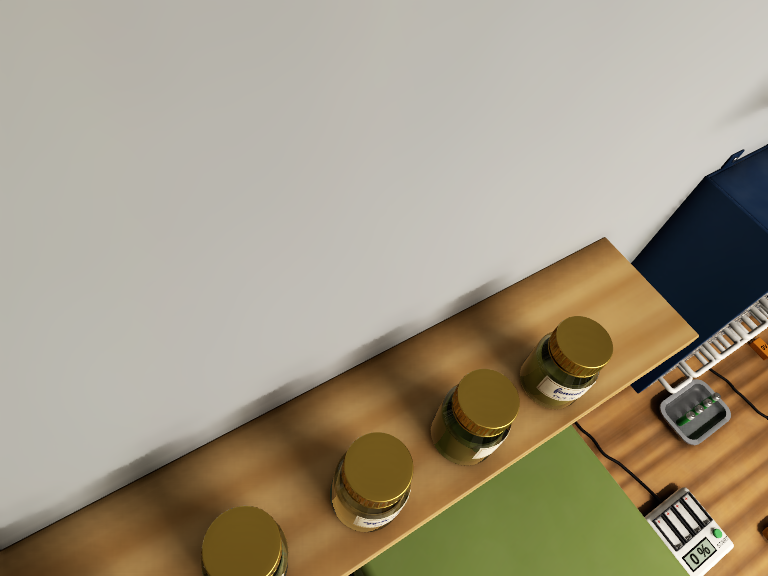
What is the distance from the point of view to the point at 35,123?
0.185 m

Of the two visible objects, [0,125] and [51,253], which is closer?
[0,125]

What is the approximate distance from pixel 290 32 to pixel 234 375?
10.00 inches

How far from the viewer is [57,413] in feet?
1.048

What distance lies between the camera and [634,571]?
2.338 ft

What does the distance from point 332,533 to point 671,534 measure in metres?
0.868

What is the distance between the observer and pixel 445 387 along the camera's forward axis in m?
0.526

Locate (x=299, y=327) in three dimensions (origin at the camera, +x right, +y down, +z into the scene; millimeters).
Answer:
(-57, 27, 403)

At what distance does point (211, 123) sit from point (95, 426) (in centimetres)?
22.1

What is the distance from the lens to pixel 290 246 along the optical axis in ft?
1.048

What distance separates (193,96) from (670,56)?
0.330m

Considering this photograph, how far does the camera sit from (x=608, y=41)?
13.29 inches

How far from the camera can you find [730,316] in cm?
73.4

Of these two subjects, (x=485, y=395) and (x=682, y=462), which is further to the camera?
(x=682, y=462)

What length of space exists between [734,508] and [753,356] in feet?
1.211

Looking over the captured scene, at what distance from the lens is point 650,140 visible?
1.638 feet

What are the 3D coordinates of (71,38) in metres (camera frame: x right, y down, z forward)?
(-0.090, -0.072, 0.171)

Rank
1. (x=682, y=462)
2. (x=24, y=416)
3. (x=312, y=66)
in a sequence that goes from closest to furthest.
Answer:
(x=312, y=66), (x=24, y=416), (x=682, y=462)

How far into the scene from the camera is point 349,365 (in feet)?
1.698

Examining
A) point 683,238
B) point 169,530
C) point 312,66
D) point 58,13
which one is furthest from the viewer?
point 683,238

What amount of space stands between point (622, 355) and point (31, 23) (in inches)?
21.23

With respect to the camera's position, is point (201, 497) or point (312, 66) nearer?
point (312, 66)

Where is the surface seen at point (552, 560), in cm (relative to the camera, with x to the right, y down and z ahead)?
(19.9, 32.3, 70.6)
